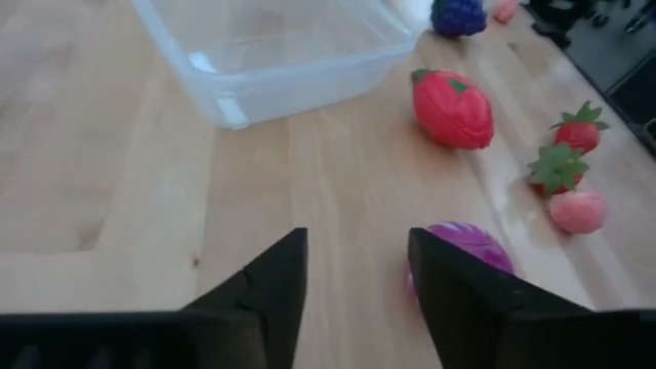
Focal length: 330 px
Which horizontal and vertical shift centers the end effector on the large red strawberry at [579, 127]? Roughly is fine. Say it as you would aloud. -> right by two hundred two millimetres, then up by eight millimetres
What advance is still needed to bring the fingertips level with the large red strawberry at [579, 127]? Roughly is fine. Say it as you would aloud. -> one hundred eighty-five millimetres
